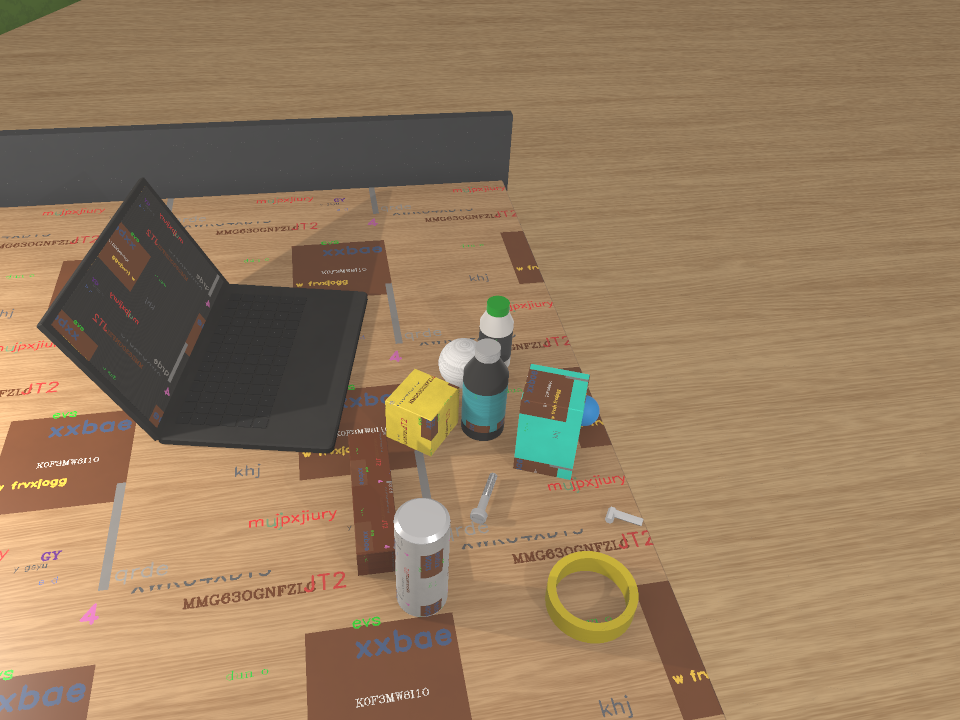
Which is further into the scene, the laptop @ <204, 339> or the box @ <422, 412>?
The laptop.
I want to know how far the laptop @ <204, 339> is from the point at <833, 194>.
2.466 meters.
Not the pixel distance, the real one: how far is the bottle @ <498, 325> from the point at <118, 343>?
0.464 meters.
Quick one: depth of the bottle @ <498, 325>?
1.056 meters.
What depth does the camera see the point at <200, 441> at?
0.973 meters.
